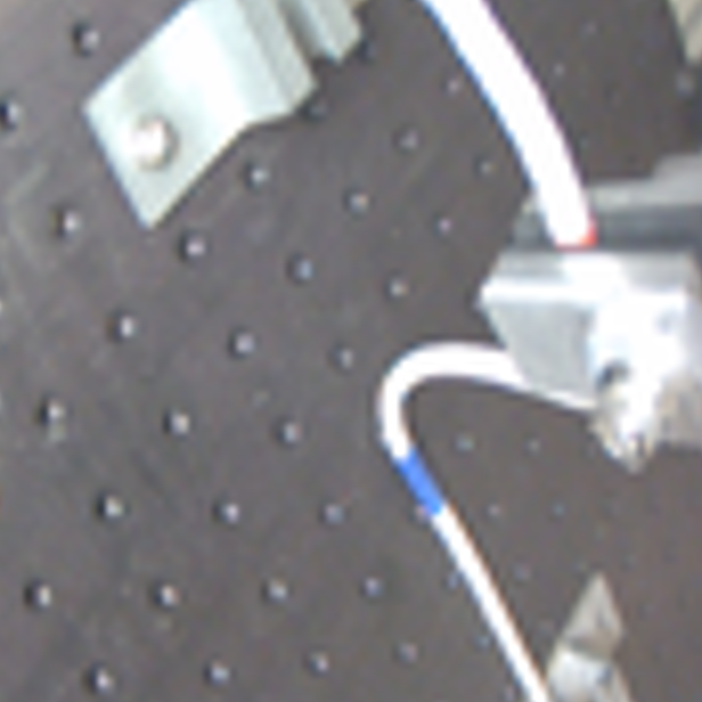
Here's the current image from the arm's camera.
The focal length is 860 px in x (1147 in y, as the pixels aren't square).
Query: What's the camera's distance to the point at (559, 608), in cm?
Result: 32.2 cm
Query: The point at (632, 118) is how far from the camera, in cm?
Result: 33.5 cm
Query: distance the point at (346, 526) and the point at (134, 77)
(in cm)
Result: 11.8 cm
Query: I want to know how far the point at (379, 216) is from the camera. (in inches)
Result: 10.2 in
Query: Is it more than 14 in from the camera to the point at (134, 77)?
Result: no
